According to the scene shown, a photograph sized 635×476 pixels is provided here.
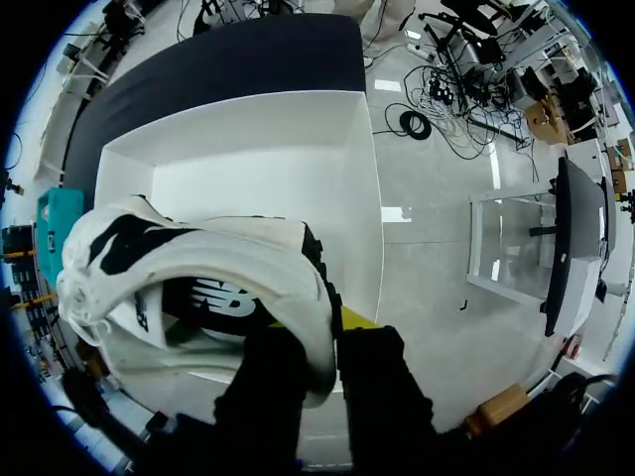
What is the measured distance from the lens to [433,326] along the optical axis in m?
1.131

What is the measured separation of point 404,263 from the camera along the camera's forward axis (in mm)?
1102

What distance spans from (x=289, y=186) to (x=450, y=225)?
1.138 metres

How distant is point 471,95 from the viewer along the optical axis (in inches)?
36.49

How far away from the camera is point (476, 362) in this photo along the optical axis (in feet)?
3.811

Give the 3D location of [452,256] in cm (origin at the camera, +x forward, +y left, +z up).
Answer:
(110.0, -80.1, -14.2)

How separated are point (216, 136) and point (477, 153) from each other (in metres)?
1.510

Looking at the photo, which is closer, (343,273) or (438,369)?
(343,273)

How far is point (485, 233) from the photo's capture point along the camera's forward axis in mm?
1053

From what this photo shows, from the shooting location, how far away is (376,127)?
1057mm

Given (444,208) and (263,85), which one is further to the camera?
(444,208)

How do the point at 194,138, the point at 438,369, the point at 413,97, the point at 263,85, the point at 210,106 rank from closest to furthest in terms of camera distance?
the point at 210,106 < the point at 194,138 < the point at 263,85 < the point at 413,97 < the point at 438,369

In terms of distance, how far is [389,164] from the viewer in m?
1.072

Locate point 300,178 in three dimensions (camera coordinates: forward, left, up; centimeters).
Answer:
(30.2, 3.3, 8.1)

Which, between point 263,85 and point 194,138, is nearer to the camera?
point 194,138

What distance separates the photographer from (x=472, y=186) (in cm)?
107.3

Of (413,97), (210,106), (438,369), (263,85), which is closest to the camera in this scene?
(210,106)

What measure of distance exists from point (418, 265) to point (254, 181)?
3.499ft

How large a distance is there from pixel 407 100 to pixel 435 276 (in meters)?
1.100

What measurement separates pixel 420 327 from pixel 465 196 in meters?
0.879

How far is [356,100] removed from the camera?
171 millimetres

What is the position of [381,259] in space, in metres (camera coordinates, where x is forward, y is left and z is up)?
(0.169, -0.049, -0.022)

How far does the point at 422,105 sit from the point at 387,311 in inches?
51.00
